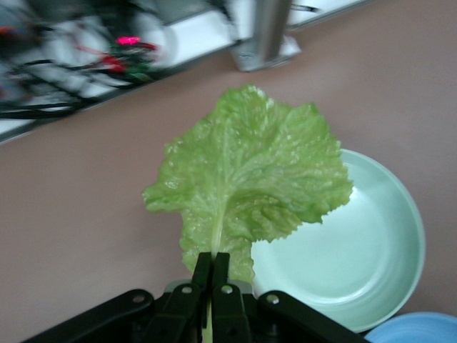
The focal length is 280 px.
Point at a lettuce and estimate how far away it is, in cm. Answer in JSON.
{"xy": [258, 169], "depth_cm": 18.7}
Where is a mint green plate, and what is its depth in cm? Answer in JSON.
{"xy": [353, 266], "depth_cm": 30.8}
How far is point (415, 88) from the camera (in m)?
0.372
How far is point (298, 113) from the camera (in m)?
0.198
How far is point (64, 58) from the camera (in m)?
0.369
